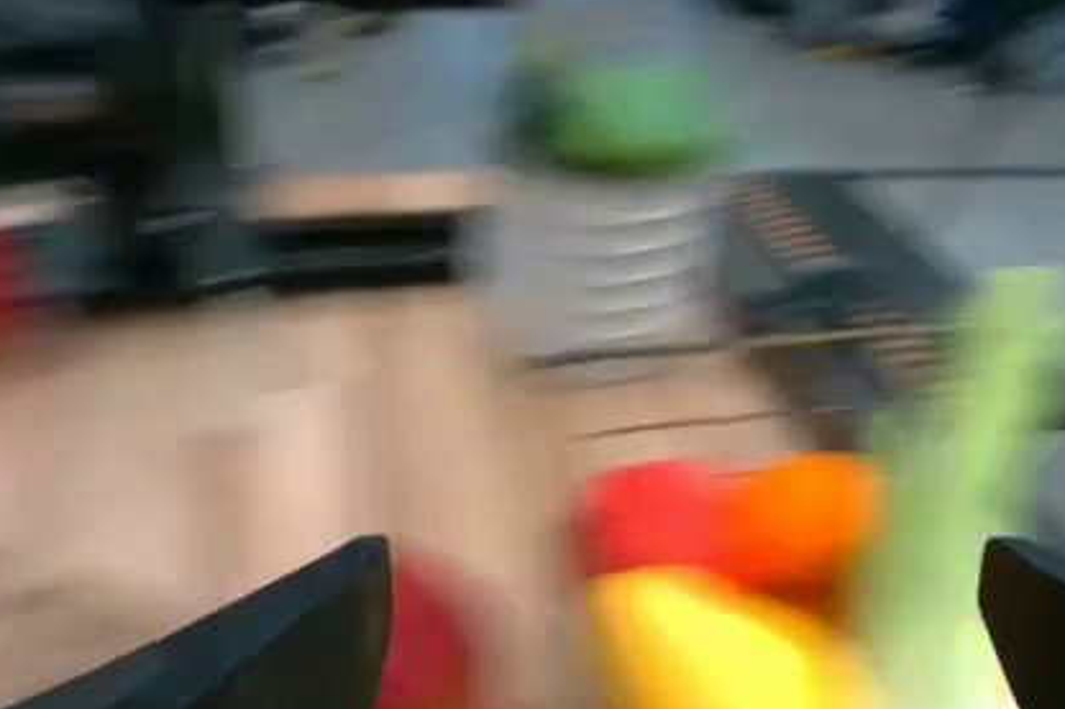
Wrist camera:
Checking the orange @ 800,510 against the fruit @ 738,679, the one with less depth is the fruit.
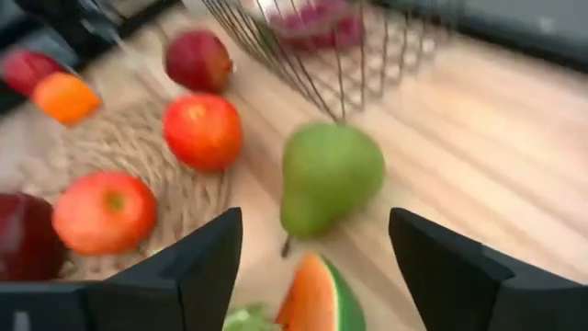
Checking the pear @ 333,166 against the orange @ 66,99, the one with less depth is the pear.
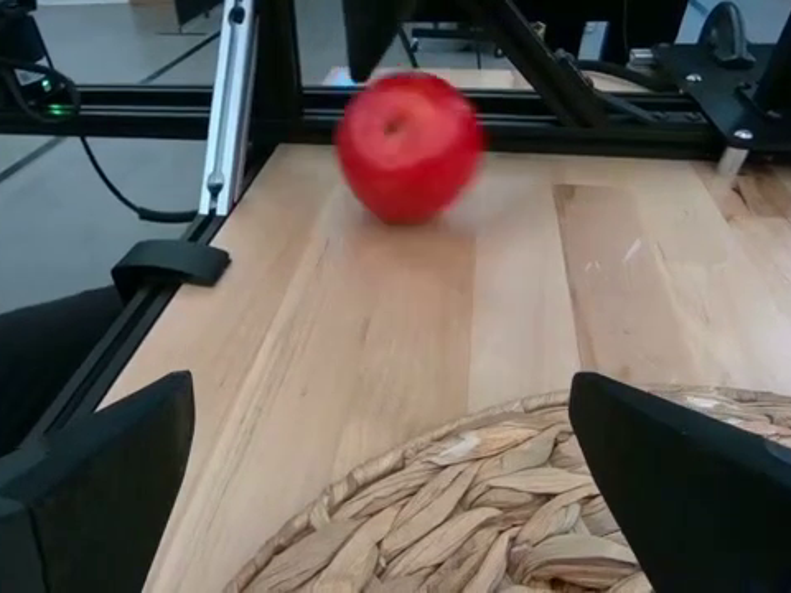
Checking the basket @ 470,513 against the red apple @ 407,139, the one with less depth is the basket.
